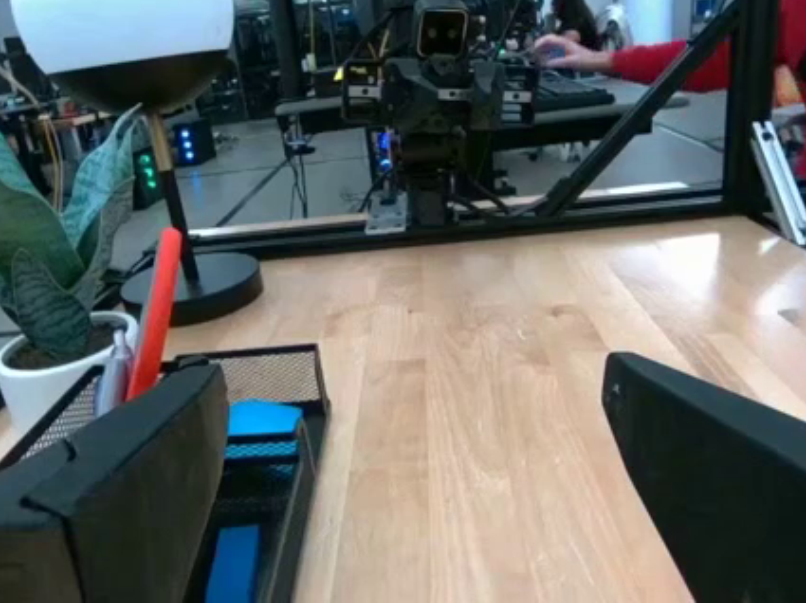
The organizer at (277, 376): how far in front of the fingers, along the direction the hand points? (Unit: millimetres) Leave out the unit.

285

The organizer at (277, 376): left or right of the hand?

left

